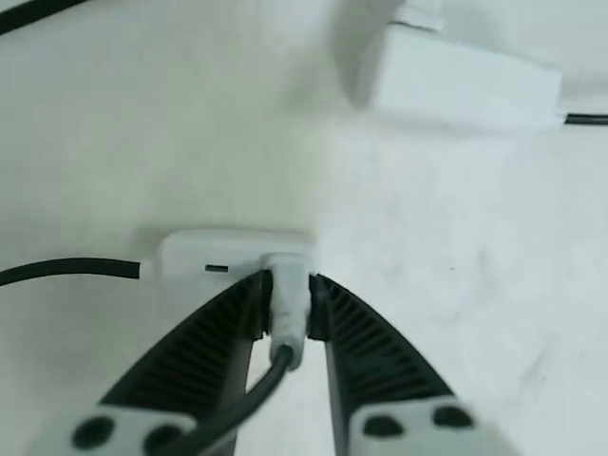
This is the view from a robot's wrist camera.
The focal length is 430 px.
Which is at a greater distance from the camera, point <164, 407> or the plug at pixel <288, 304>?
the plug at pixel <288, 304>
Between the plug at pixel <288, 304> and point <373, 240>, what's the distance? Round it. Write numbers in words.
four centimetres
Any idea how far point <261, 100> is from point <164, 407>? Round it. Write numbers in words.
nine centimetres
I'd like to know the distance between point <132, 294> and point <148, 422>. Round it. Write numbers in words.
nine centimetres
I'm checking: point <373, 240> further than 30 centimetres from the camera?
nope
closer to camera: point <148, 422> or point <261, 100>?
point <148, 422>
